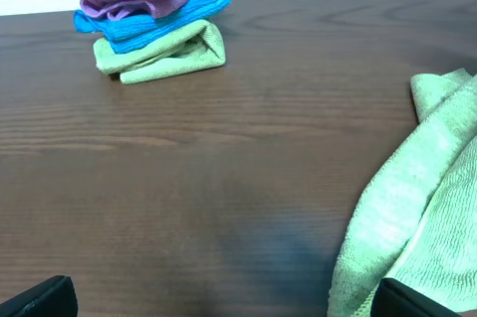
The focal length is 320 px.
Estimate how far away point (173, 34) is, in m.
0.369
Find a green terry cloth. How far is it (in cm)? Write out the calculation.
Pixel: (188, 51)
Edges: (97, 64), (222, 41)
Apparent span = √((222 − 97)² + (64 − 41)²) = 127 px
True span ≈ 14.9 cm
Depth = focal length × true span ÷ apparent span = 320 × 14.9 ÷ 127 = 37.5 cm
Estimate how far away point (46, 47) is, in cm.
46.8
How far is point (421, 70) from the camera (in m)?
0.373
